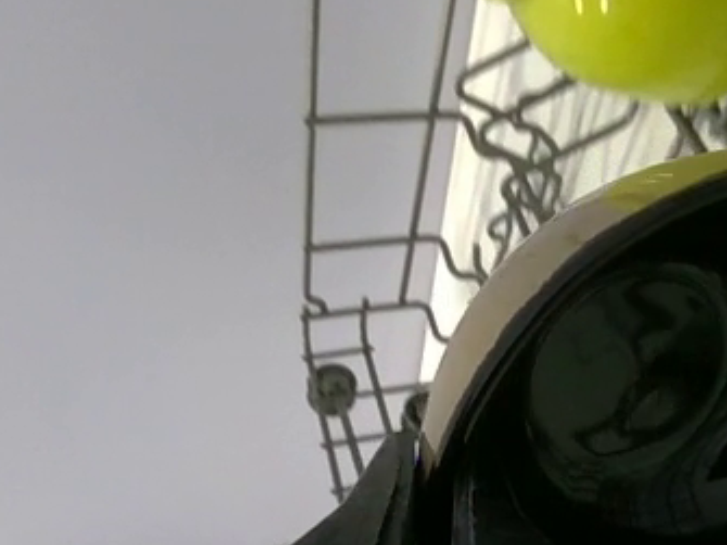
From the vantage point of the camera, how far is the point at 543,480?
0.553 feet

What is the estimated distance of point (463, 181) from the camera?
47.1cm

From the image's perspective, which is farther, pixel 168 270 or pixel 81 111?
pixel 168 270

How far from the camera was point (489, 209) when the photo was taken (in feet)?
1.43

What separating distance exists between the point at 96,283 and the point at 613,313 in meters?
0.45

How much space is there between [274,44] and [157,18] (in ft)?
0.19

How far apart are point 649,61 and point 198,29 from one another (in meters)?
0.29

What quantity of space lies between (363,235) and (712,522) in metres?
0.41

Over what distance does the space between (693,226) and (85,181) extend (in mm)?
411

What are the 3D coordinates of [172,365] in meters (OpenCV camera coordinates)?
(-0.135, 0.068, 0.628)

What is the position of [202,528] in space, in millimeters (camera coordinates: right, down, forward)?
(-148, 238, 799)

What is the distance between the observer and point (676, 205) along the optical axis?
112 mm

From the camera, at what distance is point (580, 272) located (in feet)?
0.38

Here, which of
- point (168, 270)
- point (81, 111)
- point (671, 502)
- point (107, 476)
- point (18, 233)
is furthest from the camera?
point (107, 476)

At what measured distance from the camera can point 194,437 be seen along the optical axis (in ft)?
2.28

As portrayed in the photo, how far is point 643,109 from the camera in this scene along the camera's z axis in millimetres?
281

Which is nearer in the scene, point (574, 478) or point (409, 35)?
point (574, 478)

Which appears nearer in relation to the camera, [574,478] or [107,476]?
[574,478]

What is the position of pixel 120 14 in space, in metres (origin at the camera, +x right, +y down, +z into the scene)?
(-0.114, -0.122, 0.436)

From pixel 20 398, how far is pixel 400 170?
31.3 cm

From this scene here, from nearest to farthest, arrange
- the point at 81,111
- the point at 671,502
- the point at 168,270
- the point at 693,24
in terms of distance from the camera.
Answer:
1. the point at 671,502
2. the point at 693,24
3. the point at 81,111
4. the point at 168,270

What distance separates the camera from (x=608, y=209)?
0.403 ft

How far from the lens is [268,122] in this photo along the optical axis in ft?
1.63
